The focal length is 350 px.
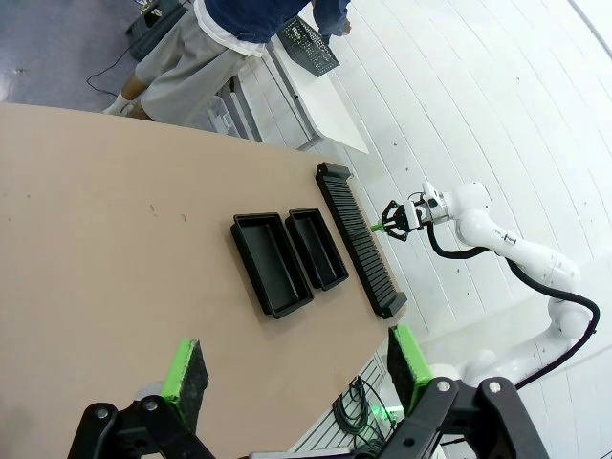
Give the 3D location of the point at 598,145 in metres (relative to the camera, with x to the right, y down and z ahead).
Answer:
(1.610, -0.488, 1.364)

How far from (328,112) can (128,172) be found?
109.2cm

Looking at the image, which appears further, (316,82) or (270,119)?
(270,119)

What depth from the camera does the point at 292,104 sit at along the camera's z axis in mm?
2333

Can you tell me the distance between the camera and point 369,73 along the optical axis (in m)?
2.03

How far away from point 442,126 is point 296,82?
102.1cm

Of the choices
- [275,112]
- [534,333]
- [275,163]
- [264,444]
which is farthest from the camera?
[275,112]

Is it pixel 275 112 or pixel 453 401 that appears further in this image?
pixel 275 112

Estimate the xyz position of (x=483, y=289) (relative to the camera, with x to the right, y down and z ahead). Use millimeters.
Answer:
(1042, 321, 1832)

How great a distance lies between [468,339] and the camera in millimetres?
1891

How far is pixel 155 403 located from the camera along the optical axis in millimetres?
90

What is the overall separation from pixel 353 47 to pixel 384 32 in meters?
0.24

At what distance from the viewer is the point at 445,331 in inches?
77.45

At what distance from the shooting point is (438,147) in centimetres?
187.1

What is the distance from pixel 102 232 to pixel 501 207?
1.90m

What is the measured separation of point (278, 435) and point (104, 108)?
171.8cm

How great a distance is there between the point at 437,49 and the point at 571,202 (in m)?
1.19

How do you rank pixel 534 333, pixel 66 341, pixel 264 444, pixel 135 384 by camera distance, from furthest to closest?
pixel 534 333
pixel 264 444
pixel 135 384
pixel 66 341

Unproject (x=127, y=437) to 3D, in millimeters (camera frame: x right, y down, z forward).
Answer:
(-54, 61, 82)

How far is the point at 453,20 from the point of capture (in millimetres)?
1700

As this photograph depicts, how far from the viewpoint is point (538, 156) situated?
5.141ft

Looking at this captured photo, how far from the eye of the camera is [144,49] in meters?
1.74

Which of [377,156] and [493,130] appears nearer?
[493,130]
